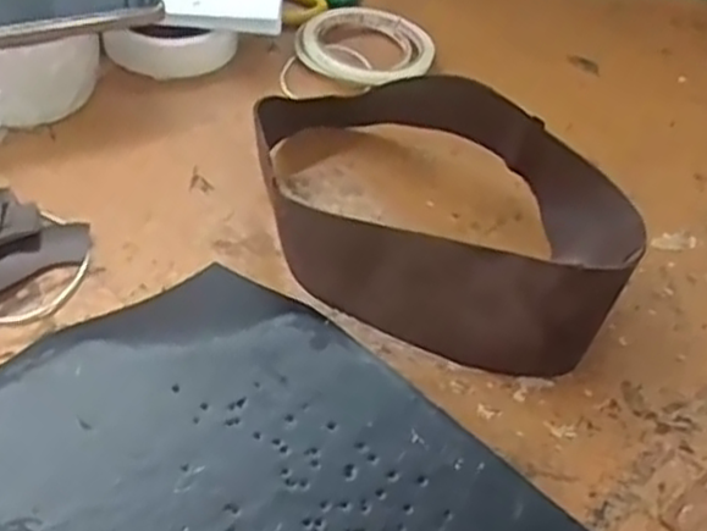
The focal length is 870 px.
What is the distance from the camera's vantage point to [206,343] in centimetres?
41.0

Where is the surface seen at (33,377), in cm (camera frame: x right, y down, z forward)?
(-14.0, 4.9, 37.8)

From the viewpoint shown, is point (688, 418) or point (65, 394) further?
point (688, 418)

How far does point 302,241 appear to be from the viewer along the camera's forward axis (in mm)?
440

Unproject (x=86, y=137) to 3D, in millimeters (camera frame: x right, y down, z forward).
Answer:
(-165, -79, 543)

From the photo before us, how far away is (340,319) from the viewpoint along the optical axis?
44.5 cm

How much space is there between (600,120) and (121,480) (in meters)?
0.414

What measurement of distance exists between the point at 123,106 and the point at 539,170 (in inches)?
10.52

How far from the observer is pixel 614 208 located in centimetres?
46.6

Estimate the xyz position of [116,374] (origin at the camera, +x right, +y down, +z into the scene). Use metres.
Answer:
(-0.106, 0.049, 0.388)

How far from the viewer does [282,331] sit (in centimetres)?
41.8

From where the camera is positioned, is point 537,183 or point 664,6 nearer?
point 537,183

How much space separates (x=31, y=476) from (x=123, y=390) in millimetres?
55

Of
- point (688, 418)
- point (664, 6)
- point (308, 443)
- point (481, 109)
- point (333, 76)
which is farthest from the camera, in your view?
point (664, 6)

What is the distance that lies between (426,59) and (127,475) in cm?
38.8

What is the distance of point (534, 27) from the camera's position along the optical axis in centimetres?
68.3

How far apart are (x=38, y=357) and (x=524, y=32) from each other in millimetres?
451

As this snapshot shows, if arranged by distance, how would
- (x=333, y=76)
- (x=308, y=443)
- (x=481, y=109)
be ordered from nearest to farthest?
1. (x=308, y=443)
2. (x=481, y=109)
3. (x=333, y=76)

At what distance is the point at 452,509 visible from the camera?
0.356 meters

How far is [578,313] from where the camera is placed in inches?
16.35

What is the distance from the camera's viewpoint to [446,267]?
424mm

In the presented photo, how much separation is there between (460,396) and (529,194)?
0.507ft
